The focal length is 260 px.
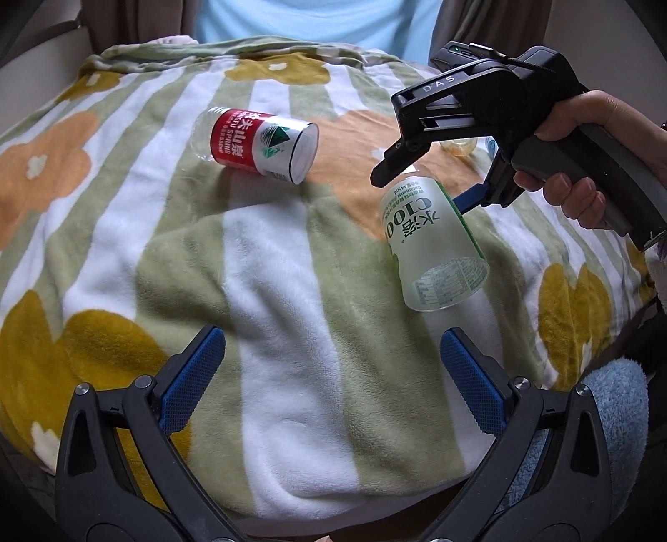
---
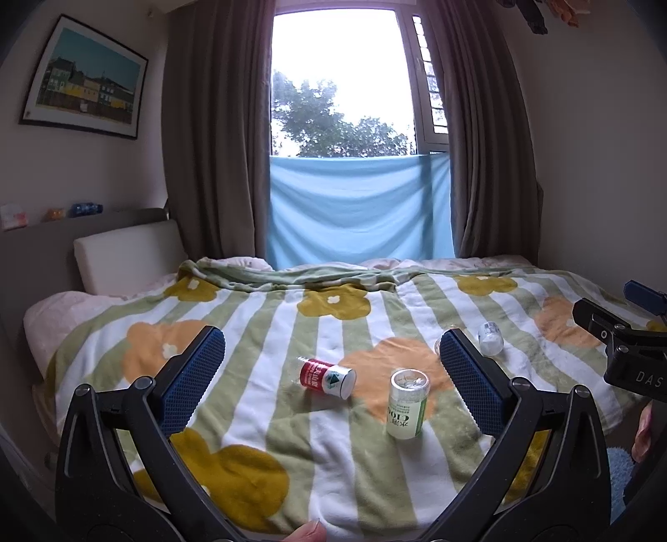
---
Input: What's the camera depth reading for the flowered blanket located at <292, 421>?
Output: The depth is 37.3 cm.
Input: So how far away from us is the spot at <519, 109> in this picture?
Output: The camera is 114.5 cm from the spot at <519, 109>.
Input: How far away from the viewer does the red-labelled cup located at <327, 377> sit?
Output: 42.5 cm from the camera.
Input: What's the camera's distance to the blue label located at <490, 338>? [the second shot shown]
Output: It's roughly 49.3 cm from the lens.
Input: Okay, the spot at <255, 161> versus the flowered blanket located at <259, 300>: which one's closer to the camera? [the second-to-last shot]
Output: The flowered blanket located at <259, 300> is nearer.
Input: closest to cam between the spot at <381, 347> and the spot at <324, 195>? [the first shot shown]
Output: The spot at <381, 347>, it seems.
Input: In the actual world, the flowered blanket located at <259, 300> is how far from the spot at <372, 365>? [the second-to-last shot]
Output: That's roughly 8.3 cm.
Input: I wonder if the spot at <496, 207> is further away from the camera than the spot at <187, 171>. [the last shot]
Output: Yes
